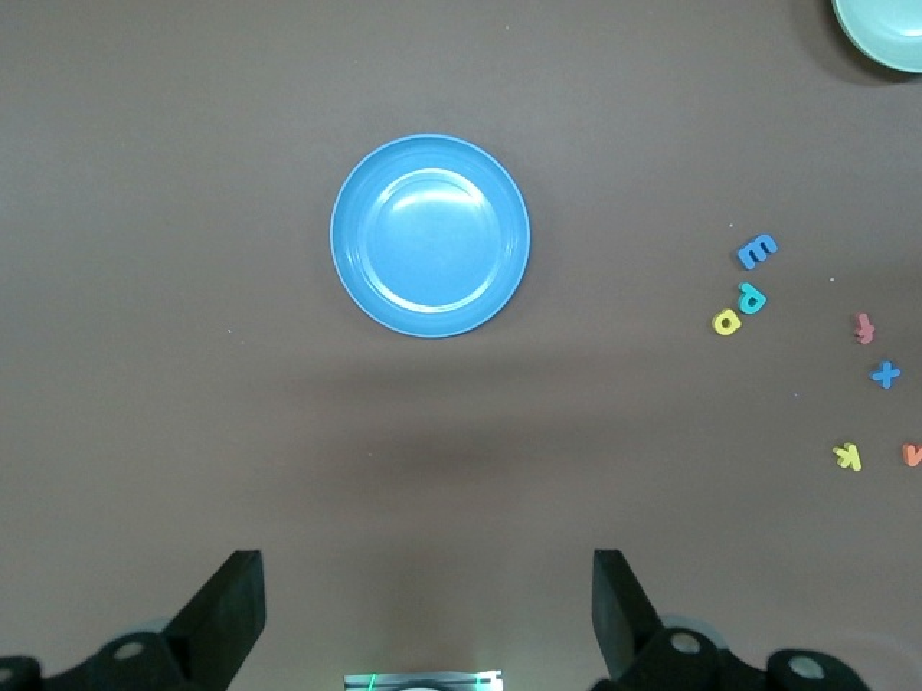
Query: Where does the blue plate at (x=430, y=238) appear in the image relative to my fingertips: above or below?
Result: above
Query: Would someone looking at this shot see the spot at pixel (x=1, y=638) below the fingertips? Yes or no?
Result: yes
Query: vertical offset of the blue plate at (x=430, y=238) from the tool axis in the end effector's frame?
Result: up 14.2 cm
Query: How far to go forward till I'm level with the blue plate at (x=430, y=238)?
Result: 41.5 cm
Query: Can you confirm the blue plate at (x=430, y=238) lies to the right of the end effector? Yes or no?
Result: no
